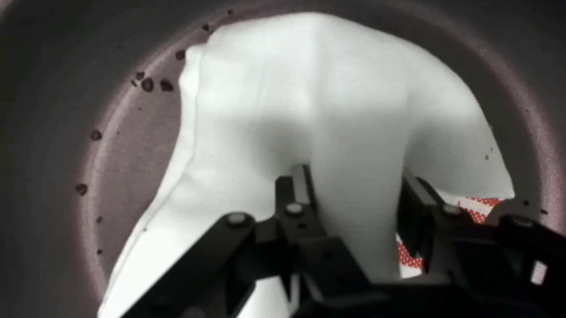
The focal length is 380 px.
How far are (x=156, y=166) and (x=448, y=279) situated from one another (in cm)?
14.6

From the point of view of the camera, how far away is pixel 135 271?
0.589 feet

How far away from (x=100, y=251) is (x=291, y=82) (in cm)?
13.7

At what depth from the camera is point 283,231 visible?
0.384 ft

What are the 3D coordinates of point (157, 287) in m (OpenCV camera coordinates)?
(-0.030, 0.031, 0.093)

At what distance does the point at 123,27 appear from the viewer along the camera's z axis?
174mm

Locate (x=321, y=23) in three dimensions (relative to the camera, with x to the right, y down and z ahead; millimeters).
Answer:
(17, -61, 172)

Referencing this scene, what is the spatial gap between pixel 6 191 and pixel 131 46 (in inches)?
3.57

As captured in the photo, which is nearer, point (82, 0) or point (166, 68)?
point (82, 0)

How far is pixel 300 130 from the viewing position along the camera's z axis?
0.17m

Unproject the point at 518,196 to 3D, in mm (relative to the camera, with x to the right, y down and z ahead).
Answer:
(121, 19, 200)

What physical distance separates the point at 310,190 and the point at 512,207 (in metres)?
0.12

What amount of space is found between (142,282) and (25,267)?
6.6 cm

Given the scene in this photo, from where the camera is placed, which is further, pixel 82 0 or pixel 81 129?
pixel 81 129

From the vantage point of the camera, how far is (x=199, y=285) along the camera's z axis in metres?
0.09

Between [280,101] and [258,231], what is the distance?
2.80 inches

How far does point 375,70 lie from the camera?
165 mm

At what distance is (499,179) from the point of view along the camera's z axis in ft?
0.62

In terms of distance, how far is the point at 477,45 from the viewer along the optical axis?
6.91 inches

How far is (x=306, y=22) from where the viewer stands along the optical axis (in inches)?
6.78
